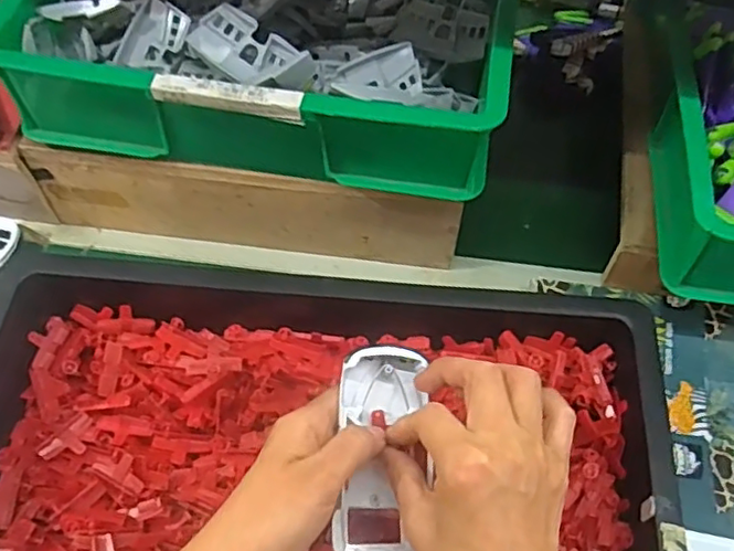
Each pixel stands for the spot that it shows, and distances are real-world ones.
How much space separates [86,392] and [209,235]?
0.173 m

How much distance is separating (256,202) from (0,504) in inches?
11.23

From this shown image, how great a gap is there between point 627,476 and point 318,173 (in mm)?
309

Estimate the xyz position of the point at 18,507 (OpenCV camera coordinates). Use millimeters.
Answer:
(-228, 153, 421)

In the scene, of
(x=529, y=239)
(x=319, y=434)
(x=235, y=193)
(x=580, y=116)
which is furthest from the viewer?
(x=580, y=116)

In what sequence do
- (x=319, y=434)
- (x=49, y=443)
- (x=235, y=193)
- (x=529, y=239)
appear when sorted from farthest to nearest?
(x=529, y=239), (x=235, y=193), (x=49, y=443), (x=319, y=434)

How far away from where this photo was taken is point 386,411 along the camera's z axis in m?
0.372

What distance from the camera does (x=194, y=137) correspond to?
515 millimetres

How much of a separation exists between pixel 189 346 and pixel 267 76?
195 mm

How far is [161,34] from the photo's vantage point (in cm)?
50.9

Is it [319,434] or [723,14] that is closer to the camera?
[319,434]

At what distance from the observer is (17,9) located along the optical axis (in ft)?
1.639

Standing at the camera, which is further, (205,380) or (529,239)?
(529,239)

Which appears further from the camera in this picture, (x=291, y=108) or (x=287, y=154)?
(x=287, y=154)

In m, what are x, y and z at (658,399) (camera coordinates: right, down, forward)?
(0.186, 0.080, 0.408)

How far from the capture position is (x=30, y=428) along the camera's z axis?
45.1 centimetres

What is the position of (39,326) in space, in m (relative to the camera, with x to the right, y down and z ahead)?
(-0.236, 0.039, 0.482)

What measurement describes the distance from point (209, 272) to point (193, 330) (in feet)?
0.156

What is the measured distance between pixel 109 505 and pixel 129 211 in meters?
0.265

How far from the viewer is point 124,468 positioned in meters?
0.441

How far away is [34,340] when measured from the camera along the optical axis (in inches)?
18.66

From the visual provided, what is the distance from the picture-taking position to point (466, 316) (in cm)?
47.2

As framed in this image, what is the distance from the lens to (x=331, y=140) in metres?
0.484
